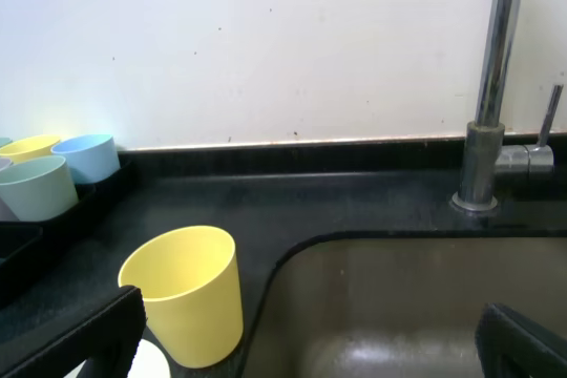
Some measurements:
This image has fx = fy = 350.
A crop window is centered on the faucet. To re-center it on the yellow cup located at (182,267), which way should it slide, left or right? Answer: Left
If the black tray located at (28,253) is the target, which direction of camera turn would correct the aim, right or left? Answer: Left
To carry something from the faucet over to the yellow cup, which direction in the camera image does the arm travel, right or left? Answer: Left
